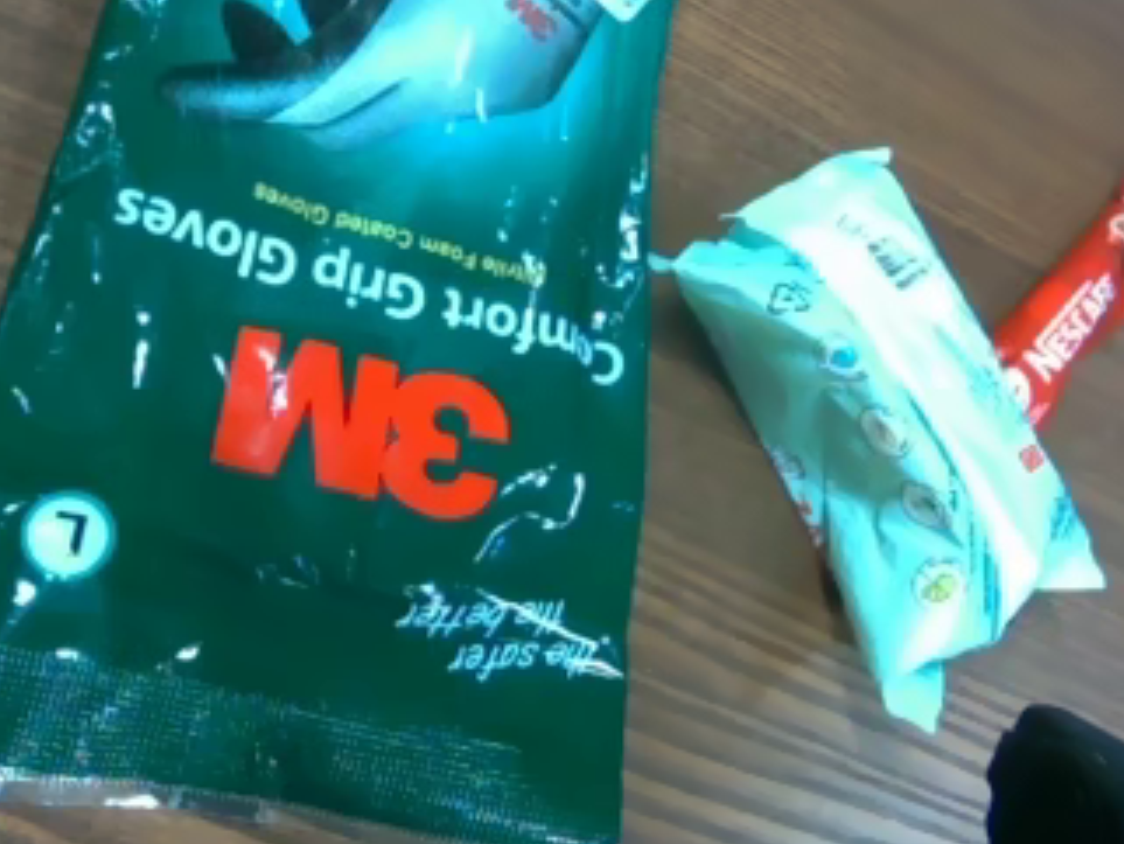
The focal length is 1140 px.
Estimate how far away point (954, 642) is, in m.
0.249
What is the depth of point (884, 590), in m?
0.251
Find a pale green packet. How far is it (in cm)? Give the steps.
Location: (824, 292)
Edges: (775, 190), (996, 640)
Size in the image = sqrt((996 - 775)**2 + (640 - 190)**2) = 501 px
True size ~ 11.2 cm
Depth = focal length * true size / size in the image = 1140 * 11.2 / 501 = 25.5 cm
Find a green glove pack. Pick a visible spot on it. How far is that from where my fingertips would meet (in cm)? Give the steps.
Where the fingertips would meet: pixel (389, 779), depth ~ 9.5 cm
Green glove pack: pixel (271, 607), depth ~ 21.2 cm
Forward = object depth - fingertip depth = 21.2 - 9.5 = 11.7 cm
Right of the fingertips ~ -2.3 cm
Down from the fingertips ~ 0.9 cm
Distance = sqrt(forward**2 + right**2 + down**2) = sqrt(11.7**2 + (-2.3)**2 + 0.9**2) = 12.0 cm
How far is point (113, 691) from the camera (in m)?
0.201
